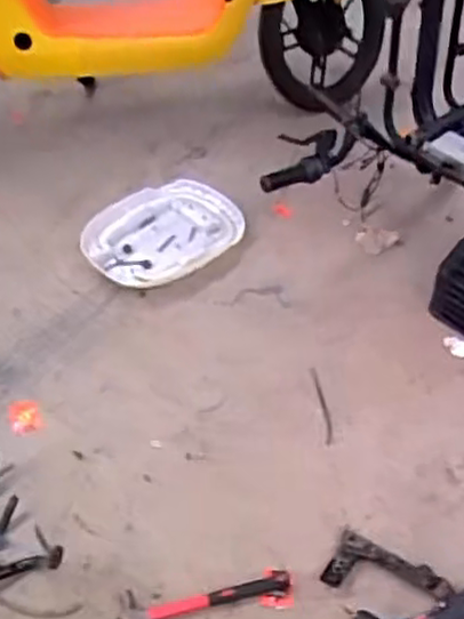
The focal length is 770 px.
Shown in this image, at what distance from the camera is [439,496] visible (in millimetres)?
1359

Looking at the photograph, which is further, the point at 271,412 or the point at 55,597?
the point at 271,412

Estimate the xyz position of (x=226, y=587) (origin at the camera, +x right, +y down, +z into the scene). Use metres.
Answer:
(-0.008, 0.453, 1.215)

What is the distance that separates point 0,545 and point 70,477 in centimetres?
16.7

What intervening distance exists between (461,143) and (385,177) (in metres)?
0.336

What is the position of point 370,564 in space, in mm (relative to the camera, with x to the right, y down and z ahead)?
(229, 419, 1227)

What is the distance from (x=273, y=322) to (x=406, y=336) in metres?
0.279

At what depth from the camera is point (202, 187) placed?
74.36 inches

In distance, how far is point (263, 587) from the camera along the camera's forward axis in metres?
1.214

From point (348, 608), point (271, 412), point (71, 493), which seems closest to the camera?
point (348, 608)

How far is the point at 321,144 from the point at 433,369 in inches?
20.56

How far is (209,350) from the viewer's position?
5.161 ft

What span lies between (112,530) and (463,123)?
1.033 m

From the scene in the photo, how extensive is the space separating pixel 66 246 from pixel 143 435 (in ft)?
2.076

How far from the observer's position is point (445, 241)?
1.847 meters

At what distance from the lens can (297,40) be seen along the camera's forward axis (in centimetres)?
212.9

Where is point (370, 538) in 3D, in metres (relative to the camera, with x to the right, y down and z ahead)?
(0.235, 0.386, 1.265)

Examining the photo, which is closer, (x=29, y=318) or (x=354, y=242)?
(x=29, y=318)

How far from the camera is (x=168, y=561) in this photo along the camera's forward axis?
4.080 feet

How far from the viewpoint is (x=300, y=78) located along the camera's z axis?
220.5 centimetres

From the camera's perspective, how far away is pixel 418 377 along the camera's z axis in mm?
1524

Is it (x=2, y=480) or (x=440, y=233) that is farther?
(x=440, y=233)

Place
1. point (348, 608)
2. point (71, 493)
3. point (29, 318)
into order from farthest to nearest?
point (29, 318), point (71, 493), point (348, 608)
